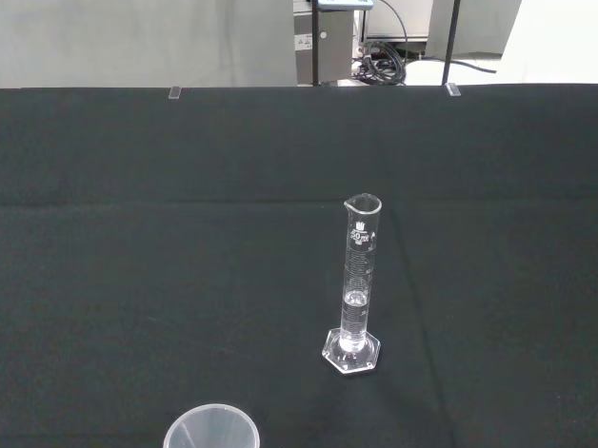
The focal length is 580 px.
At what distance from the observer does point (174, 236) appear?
29.46 inches

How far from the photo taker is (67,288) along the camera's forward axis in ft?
2.23

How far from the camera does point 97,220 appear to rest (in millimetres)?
773

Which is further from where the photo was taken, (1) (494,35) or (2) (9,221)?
(1) (494,35)

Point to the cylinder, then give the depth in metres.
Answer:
[357, 285], 0.534 metres

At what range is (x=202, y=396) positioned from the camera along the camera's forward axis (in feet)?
1.87

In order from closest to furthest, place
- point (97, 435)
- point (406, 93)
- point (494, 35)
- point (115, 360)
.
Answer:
1. point (97, 435)
2. point (115, 360)
3. point (406, 93)
4. point (494, 35)

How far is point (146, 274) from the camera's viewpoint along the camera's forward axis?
27.42 inches

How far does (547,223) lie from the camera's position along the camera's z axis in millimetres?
778

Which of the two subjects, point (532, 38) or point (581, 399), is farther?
point (532, 38)

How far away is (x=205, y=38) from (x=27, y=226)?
3.352ft

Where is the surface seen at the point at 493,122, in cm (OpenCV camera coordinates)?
(32.5, -17.0, 97.5)

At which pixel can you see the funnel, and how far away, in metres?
(210, 432), 0.404 metres

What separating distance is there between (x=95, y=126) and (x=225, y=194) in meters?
0.29

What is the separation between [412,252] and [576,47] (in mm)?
829

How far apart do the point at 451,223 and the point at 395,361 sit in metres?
0.25

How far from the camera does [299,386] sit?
0.58 metres

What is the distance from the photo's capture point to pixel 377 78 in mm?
2496

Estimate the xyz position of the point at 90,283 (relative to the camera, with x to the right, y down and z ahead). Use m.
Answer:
(-0.243, 0.070, 0.685)
